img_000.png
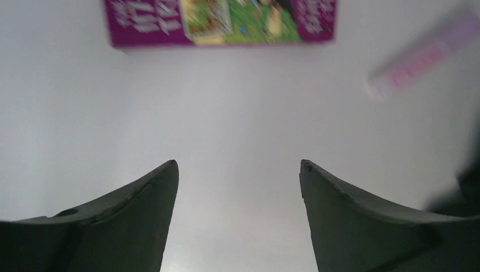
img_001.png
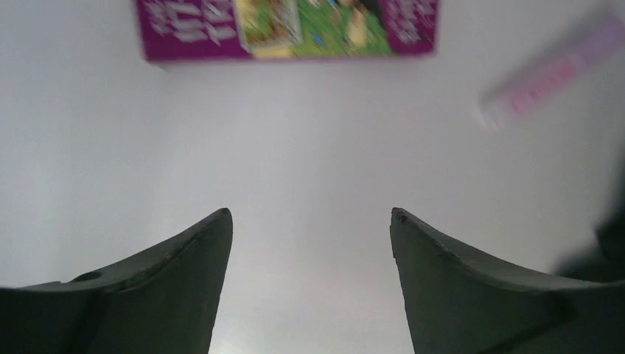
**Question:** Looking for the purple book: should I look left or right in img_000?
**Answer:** Left

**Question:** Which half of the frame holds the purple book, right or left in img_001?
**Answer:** Left

